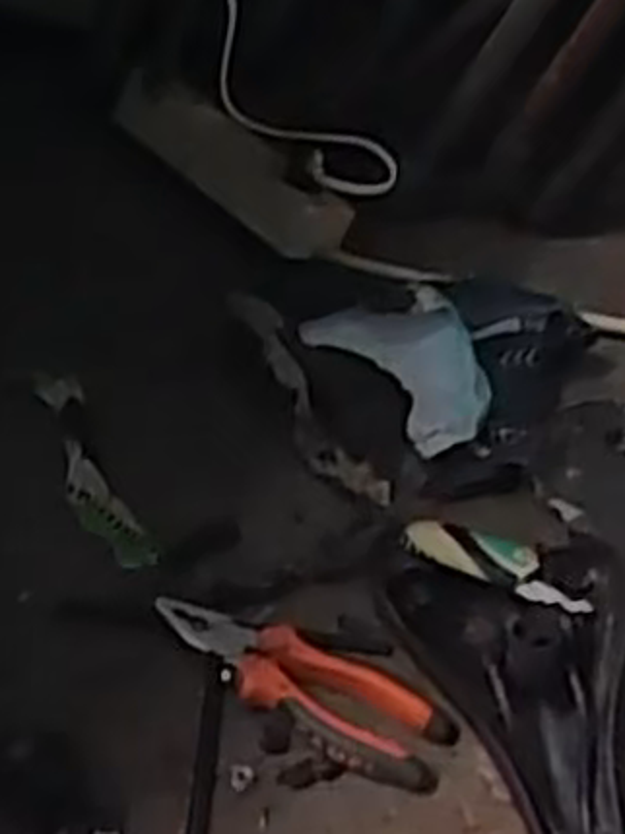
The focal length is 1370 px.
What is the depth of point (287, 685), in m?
0.71
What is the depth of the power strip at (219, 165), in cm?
97.9
